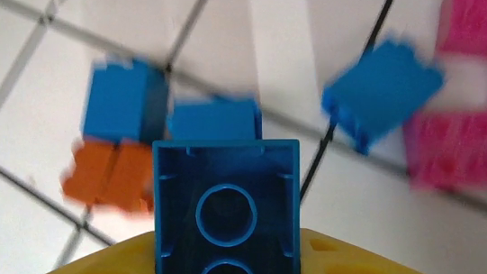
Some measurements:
Which way along the image's horizontal axis does the blue lego brick at x=228, y=251 need to go to meet the orange brick at x=84, y=186? Choose left or right.
(a) left
(b) right
Answer: a
Would a robot that picked up the orange brick at x=84, y=186 and carried it to the blue lego brick at x=228, y=251 need to move it farther from the camera or closer to the camera?
(a) farther
(b) closer
Answer: b
